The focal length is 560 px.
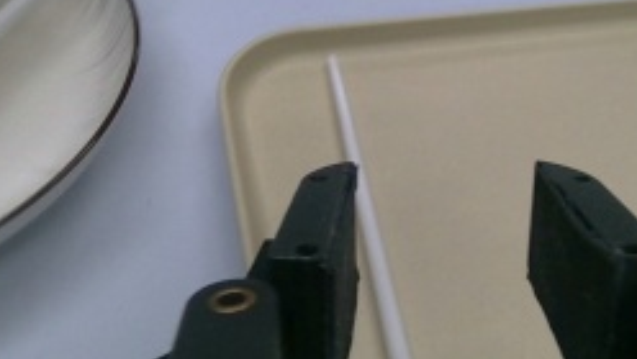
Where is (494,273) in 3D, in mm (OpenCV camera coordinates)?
(57, 30, 174)

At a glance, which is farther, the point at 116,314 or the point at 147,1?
the point at 147,1

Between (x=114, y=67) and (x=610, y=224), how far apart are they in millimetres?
173

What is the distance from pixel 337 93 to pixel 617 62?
5.15 inches

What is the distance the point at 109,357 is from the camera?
0.160 m

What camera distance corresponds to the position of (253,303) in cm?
7.1

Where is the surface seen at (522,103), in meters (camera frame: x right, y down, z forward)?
(0.084, -0.031, 0.220)

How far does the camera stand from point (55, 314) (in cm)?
16.7

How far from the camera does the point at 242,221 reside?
0.172 m

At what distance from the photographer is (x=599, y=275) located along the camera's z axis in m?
0.071

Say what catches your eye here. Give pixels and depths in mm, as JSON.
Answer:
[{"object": "plate", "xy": [8, 165], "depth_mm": 190}, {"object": "thin white chopstick", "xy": [345, 121], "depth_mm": 209}]

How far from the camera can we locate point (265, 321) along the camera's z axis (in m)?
0.067

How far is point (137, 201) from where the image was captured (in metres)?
0.190

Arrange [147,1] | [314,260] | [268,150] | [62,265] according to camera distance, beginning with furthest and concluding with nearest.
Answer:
[147,1]
[268,150]
[62,265]
[314,260]

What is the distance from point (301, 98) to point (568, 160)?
105 mm

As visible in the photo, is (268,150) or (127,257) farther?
(268,150)

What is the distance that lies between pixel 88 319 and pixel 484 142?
0.473 ft

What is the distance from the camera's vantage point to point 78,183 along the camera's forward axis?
0.636 feet
